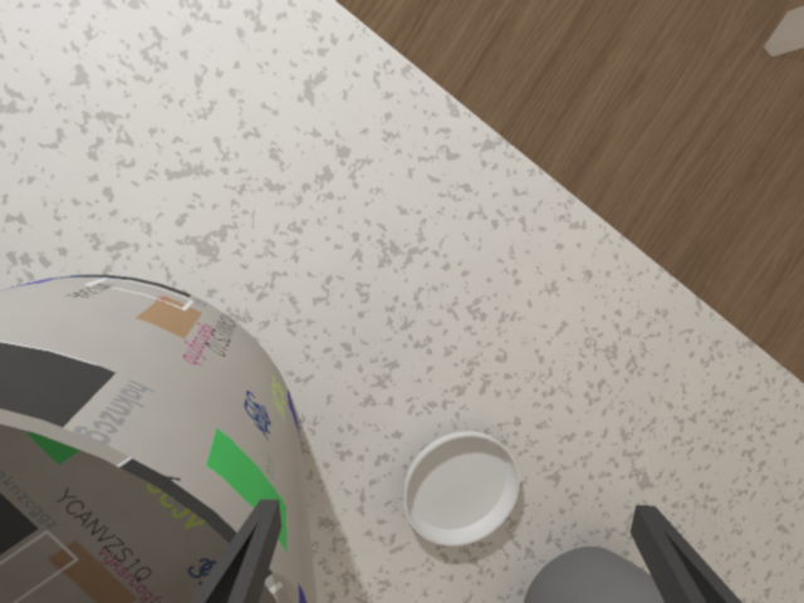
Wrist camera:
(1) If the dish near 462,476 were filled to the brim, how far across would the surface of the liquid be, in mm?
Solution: Around 68 mm.
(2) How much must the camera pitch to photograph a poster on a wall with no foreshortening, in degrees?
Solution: Around 73 degrees.
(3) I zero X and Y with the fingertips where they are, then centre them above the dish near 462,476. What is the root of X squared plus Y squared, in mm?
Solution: Around 115 mm.
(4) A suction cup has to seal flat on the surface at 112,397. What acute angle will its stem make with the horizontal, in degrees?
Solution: Around 1 degree.
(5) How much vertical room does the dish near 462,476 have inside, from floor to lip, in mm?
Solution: Around 9 mm.
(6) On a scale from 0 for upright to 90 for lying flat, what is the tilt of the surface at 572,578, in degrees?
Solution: Around 11 degrees.
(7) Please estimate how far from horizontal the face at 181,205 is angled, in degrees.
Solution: Around 0 degrees.
